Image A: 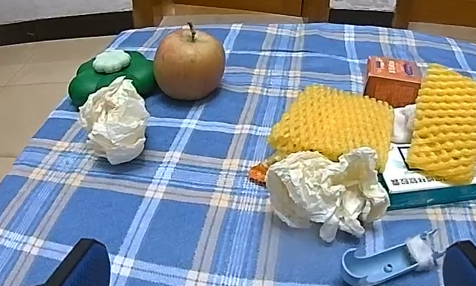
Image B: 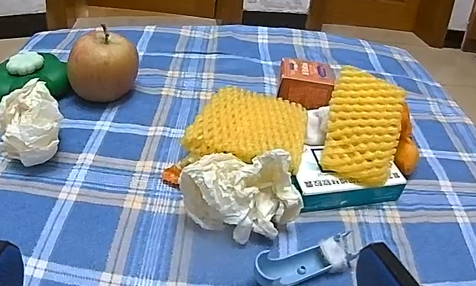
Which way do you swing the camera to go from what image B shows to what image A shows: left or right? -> left
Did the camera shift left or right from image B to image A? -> left
